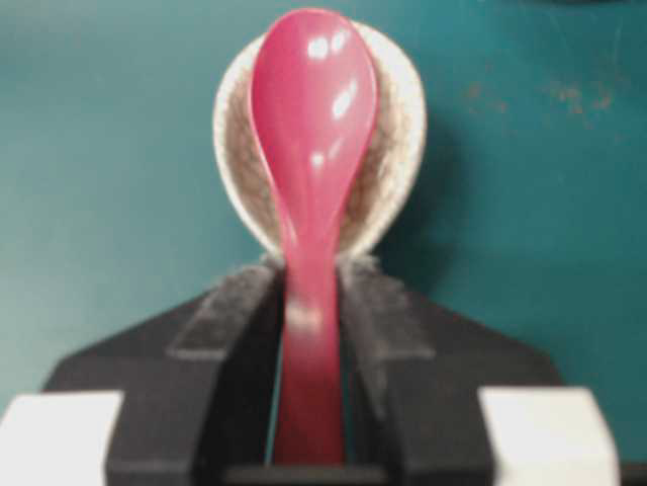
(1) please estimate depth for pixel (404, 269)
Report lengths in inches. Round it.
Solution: 8 inches
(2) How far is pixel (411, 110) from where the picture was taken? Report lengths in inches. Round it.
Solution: 8 inches
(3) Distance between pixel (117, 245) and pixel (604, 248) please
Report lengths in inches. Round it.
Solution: 6 inches
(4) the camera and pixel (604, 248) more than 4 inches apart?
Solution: Yes
